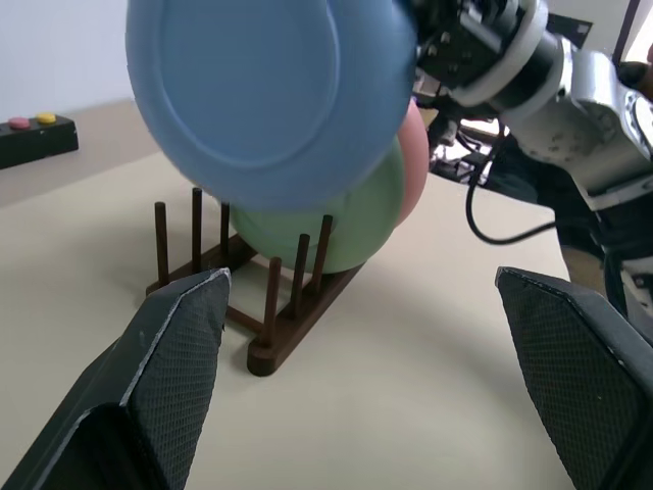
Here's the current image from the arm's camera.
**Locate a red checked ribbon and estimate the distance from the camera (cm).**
I don't see a red checked ribbon.

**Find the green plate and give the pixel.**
(337, 219)

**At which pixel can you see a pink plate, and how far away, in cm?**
(414, 168), 34 cm

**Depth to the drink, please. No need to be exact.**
The camera can't see the drink from here.

